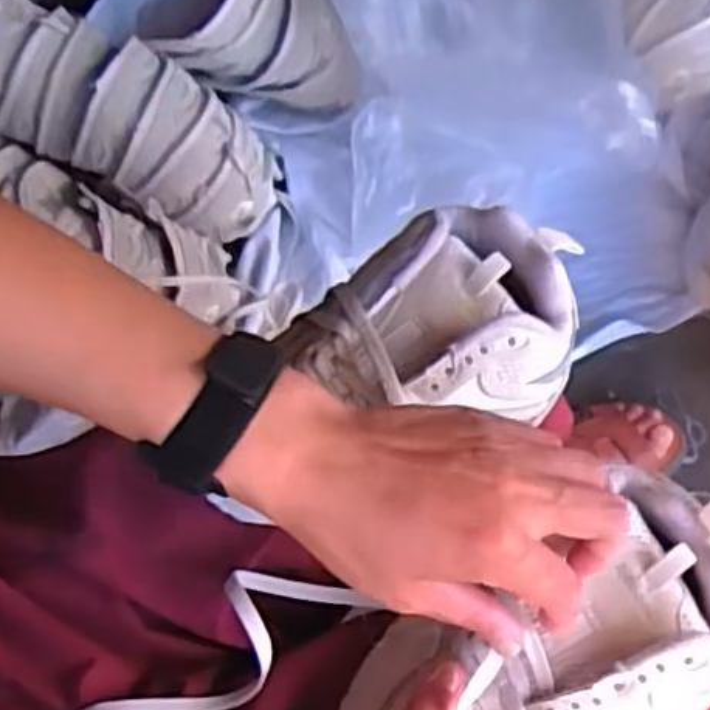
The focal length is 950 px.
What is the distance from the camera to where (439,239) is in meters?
0.491

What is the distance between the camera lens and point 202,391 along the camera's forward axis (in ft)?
1.190

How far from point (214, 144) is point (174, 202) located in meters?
0.070

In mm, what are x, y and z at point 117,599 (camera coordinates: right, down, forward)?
(-117, 121, 468)

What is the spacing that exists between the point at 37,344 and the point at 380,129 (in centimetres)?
70.1

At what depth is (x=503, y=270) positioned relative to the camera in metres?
0.492

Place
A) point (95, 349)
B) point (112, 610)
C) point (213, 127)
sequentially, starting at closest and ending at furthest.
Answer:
point (95, 349)
point (112, 610)
point (213, 127)

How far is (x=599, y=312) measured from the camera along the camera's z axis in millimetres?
1051

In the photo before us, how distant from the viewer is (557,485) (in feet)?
1.227

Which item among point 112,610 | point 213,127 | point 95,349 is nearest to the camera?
point 95,349

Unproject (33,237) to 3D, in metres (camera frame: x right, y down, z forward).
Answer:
(-0.114, -0.040, 0.365)

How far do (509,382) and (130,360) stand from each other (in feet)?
0.640

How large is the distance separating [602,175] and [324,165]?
31.1 cm

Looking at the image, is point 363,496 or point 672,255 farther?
point 672,255

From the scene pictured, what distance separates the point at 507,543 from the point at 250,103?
0.851m

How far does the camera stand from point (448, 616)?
1.264ft

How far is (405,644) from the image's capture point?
1.514 ft

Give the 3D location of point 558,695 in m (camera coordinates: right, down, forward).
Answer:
(0.093, 0.156, 0.409)

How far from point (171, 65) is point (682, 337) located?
584 mm

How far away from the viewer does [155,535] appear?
18.79 inches

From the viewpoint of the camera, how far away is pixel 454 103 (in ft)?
3.226

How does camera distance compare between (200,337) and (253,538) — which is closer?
(200,337)

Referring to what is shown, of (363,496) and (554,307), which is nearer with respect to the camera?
(363,496)
